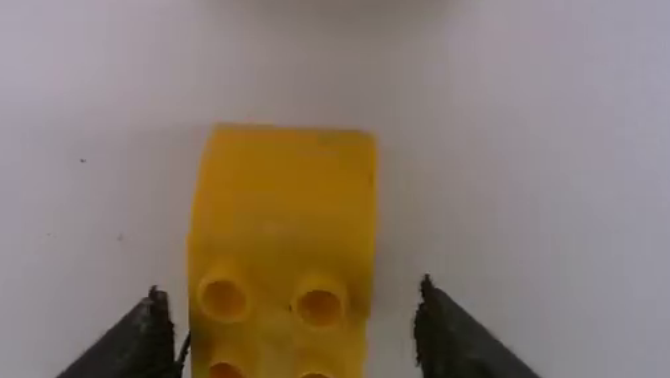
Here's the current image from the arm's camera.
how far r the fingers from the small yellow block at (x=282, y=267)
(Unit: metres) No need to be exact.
0.02
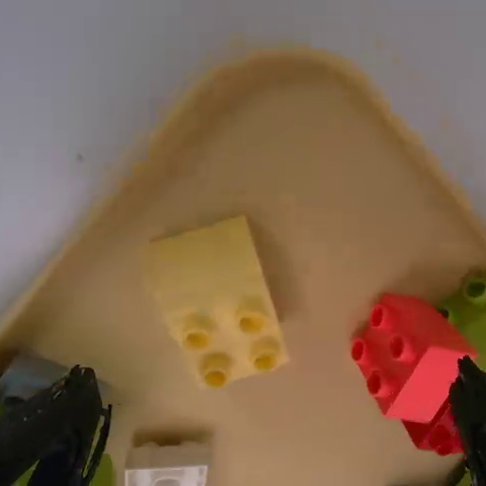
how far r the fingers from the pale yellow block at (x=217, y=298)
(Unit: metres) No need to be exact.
0.03
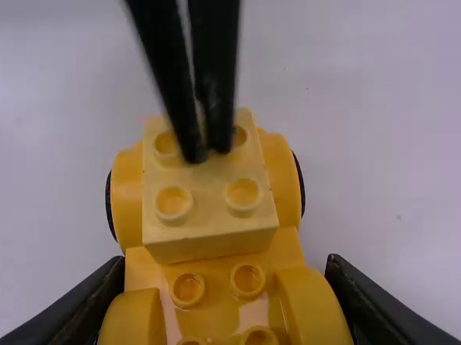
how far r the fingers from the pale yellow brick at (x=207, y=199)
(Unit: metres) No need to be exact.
0.03
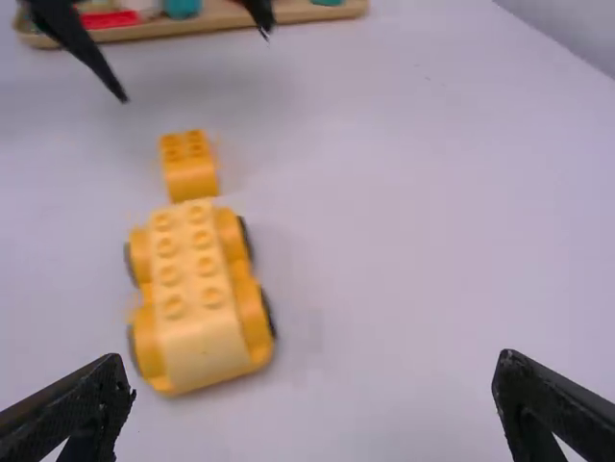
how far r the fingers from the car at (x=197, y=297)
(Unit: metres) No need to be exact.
0.08
